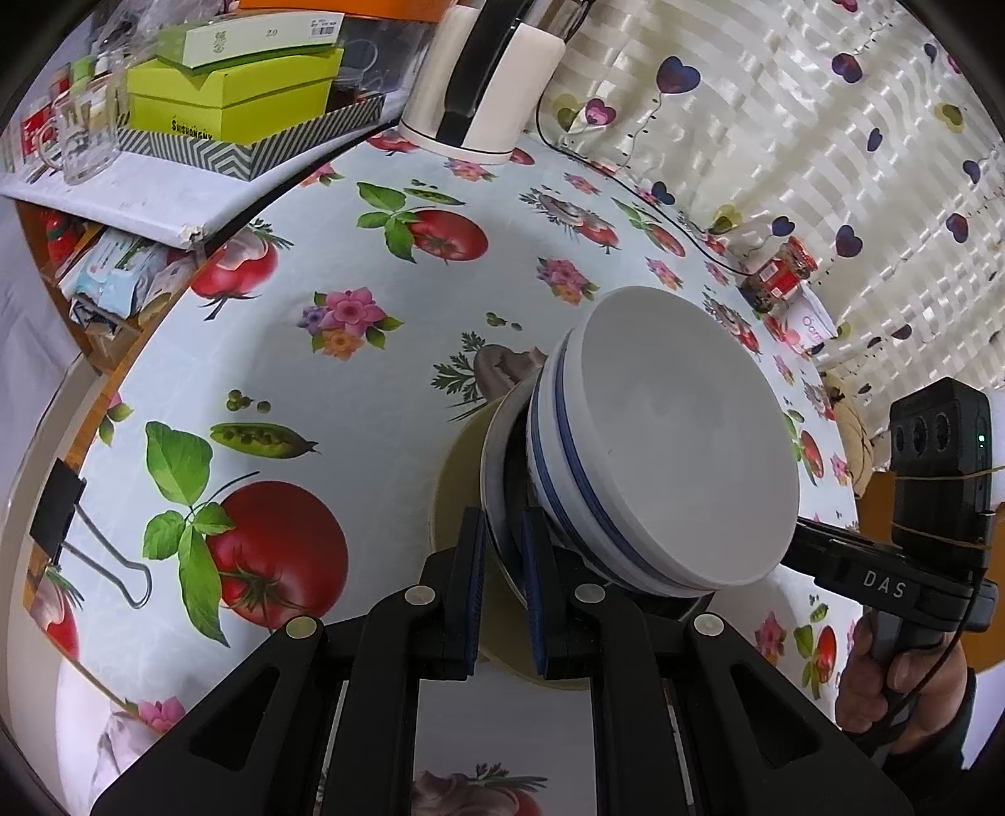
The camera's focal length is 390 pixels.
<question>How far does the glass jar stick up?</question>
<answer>0.126 m</answer>
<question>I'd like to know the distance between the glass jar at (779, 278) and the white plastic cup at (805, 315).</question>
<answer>0.087 m</answer>
